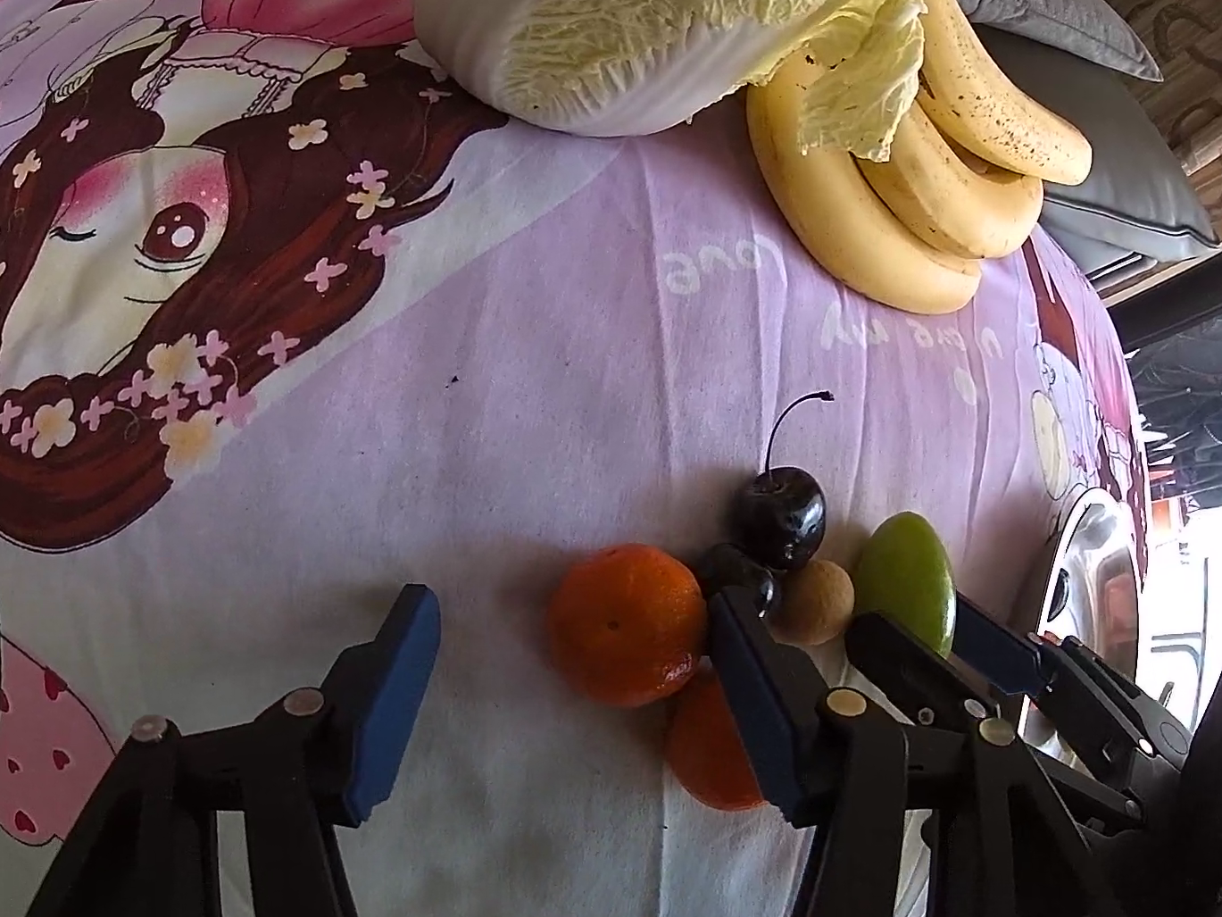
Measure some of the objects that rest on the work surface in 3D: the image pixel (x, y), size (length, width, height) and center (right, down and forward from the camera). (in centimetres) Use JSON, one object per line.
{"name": "dark cherry", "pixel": [778, 518], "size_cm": [2.6, 2.5, 1.6], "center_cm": [4.6, 1.7, 14.7]}

